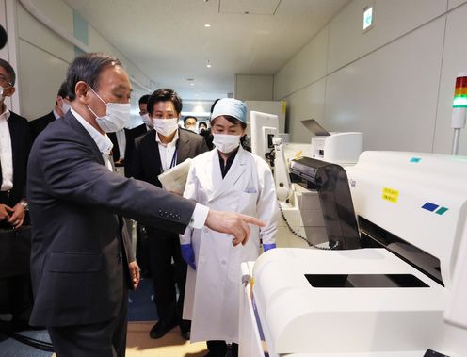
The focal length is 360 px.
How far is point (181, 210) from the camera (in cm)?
121.0
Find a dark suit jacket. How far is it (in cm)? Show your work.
Position in the image: (84, 226)
Edge pixels: (72, 115), (80, 322)
Size in the image = √((80 − 72)² + (322 − 115)²) = 207 px
True size ≈ 71.9 cm
Depth = focal length × true size / size in the image = 360 × 71.9 / 207 = 125.0 cm
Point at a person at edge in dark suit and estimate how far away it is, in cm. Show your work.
Position in the image: (160, 239)
Edge pixels: (164, 90), (168, 330)
Size in the image = √((168 − 164)² + (330 − 90)²) = 240 px
True size ≈ 156.8 cm
Depth = focal length × true size / size in the image = 360 × 156.8 / 240 = 235.2 cm
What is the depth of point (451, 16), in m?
2.12
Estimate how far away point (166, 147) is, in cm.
239.9
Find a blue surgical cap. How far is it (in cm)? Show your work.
Position in the image: (230, 109)
Edge pixels: (214, 106), (246, 111)
Size in the image = √((246 − 214)² + (111 − 106)²) = 32 px
True size ≈ 16.6 cm
Depth = focal length × true size / size in the image = 360 × 16.6 / 32 = 186.8 cm
